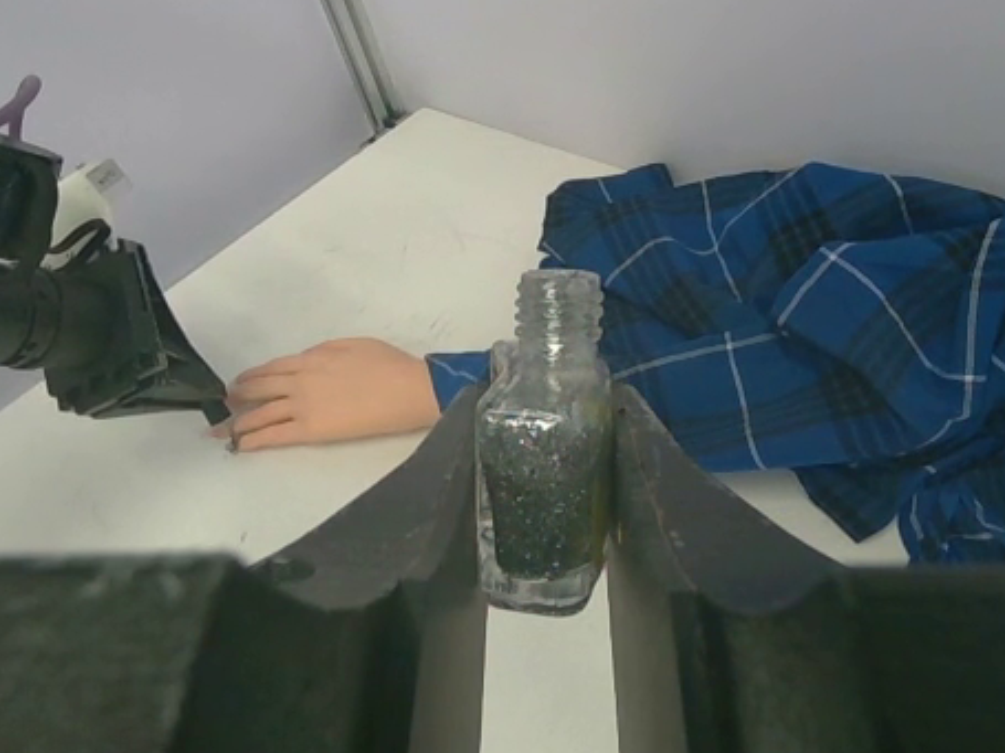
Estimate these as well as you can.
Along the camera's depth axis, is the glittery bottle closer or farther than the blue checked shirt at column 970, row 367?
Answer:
closer
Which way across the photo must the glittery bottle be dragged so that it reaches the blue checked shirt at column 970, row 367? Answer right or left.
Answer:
right
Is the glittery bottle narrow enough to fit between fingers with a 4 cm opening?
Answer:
Yes.
